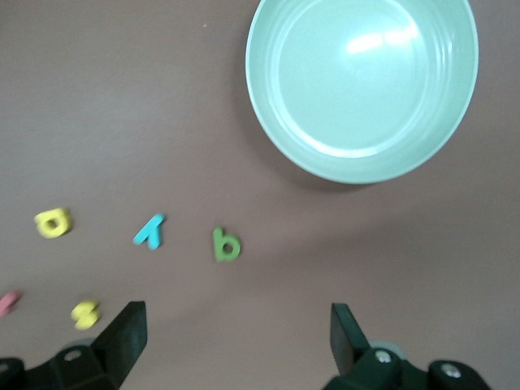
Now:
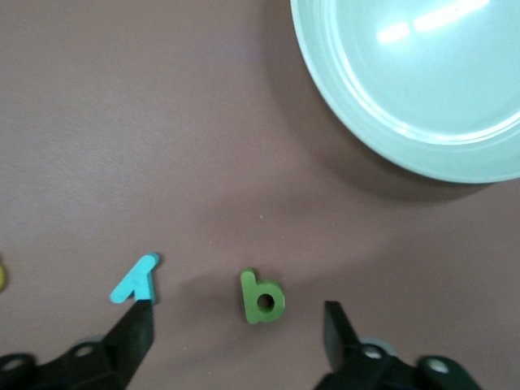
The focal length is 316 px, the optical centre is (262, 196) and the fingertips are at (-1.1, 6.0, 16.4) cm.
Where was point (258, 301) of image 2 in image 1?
[223, 247]
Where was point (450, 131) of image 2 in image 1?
[349, 147]
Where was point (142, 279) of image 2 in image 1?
[153, 230]
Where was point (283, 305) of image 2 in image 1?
[238, 252]
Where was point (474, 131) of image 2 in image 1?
[364, 149]
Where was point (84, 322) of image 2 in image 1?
[117, 254]
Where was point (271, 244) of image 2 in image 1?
[233, 213]
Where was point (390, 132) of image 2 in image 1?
[308, 148]
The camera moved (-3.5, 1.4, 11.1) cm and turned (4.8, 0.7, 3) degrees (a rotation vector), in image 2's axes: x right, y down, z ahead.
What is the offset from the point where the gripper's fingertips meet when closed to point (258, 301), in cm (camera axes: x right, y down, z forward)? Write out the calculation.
Same point in image 1: (223, 247)
Lens distortion: small
Corrected for the turn = (223, 247) rotated by (-4.8, -0.7, -3) degrees = (222, 277)
Shift in x = 222 - 258 = -36 px
Pixels from centre = 222 - 262 = -40 px
Depth = (focal length · move right - pixels from centre · move ahead) / shift = (316 · (-3.5) - (-40) · 11.1) / (-36) = (-1106 - (-444)) / (-36) = -662 / (-36) = 18.4 cm
Right of the camera = (x - centre x) · depth / focal length = (258 - 262) · 18.4 / 316 = -0.2 cm
Down from the camera = (y - centre y) · depth / focal length = (301 - 196) · 18.4 / 316 = 6.1 cm
From the fingertips = (right, down, depth) - fingertips = (-0.2, 6.1, 18.4) - (-1.1, 6.0, 16.4) = (0.9, 0.1, 2.0) cm
Between the fingers? no
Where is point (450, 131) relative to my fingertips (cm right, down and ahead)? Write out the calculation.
Same point in image 1: (349, 147)
Lens distortion: small
Corrected for the turn = (349, 147) rotated by (-4.8, -0.7, -3) degrees = (342, 170)
Shift in x = 342 - 450 = -108 px
Pixels from centre = 342 - 262 = 80 px
Depth = (focal length · move right - pixels from centre · move ahead) / shift = (316 · (-3.5) - 80 · 11.1) / (-108) = (-1106 - 888) / (-108) = -1994 / (-108) = 18.5 cm
Right of the camera ≈ 11.2 cm
Down from the camera ≈ -3.9 cm
From the fingertips = (right, down, depth) - fingertips = (11.2, -3.9, 18.5) - (-1.1, 6.0, 16.4) = (12.3, -9.9, 2.1) cm
Between the fingers? no
